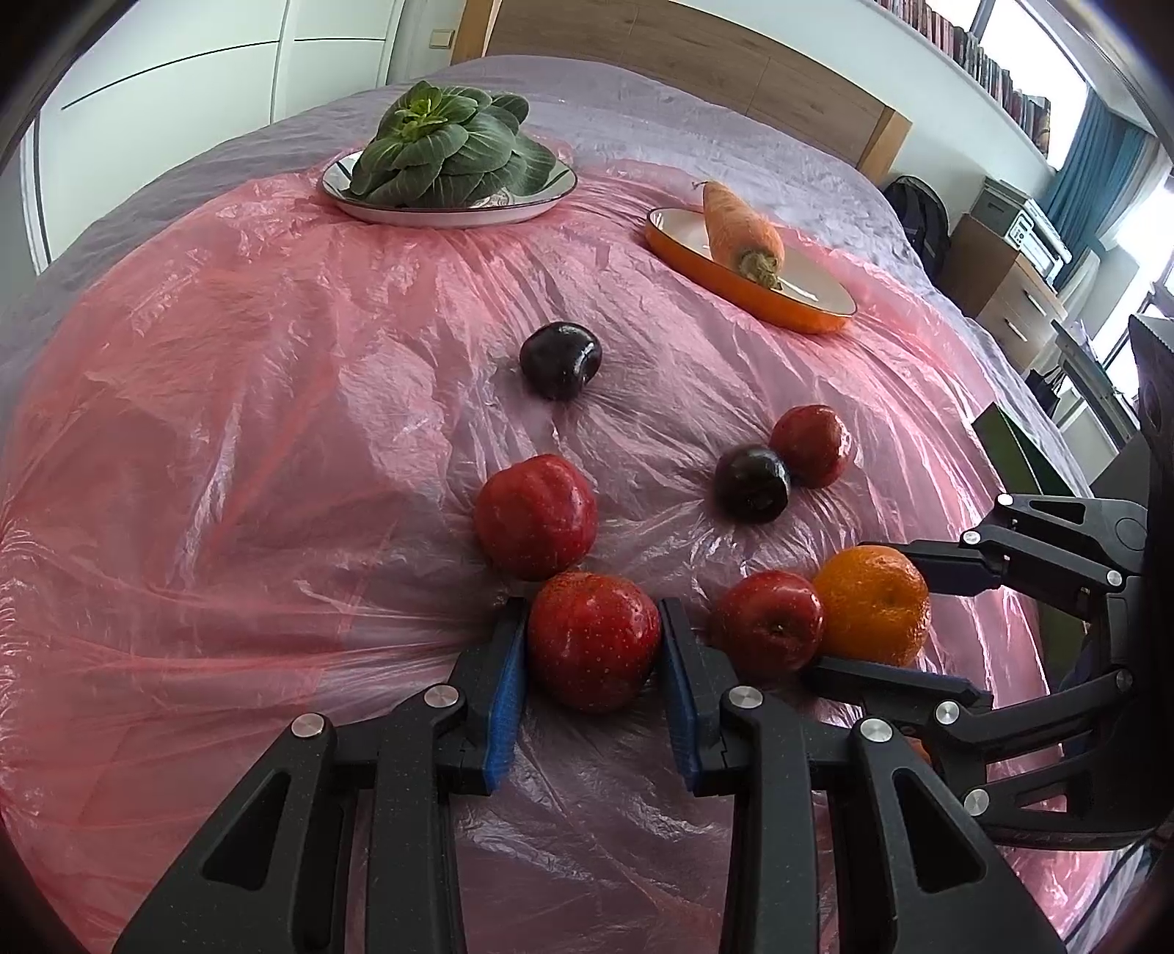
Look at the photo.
width of the red apple at pixel 593,634? Measure in cm. Just the number. -> 3
Which one is closer up, the carrot at pixel 743,243 or the orange dish at pixel 817,296? -> carrot
